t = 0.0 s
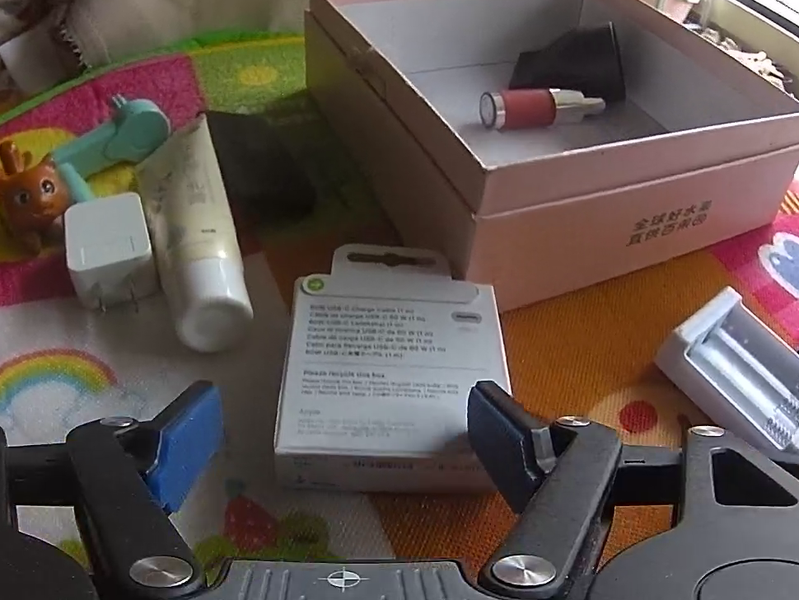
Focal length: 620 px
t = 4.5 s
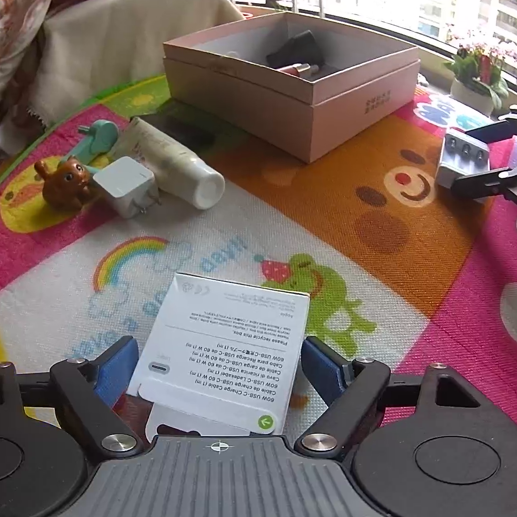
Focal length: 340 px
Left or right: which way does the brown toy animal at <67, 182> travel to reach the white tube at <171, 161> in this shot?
Right

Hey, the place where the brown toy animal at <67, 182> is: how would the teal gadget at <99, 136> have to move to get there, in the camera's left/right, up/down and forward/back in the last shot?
3mm left, then 55mm down, then 53mm back

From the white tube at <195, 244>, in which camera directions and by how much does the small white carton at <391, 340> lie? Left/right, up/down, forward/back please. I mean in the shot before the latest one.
68mm right, then 30mm down, then 31mm back

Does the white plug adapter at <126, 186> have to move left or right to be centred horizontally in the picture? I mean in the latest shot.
Right

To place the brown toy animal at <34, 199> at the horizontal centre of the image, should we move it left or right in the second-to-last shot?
Right

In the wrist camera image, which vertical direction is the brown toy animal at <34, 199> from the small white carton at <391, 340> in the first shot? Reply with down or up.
Up

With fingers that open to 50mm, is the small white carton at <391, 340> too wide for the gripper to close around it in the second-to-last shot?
Yes

